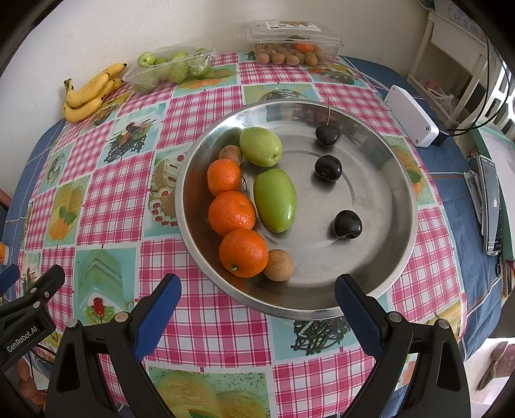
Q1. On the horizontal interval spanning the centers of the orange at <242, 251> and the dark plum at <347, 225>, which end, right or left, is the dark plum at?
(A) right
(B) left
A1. A

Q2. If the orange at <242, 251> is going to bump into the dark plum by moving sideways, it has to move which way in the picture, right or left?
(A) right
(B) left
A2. A

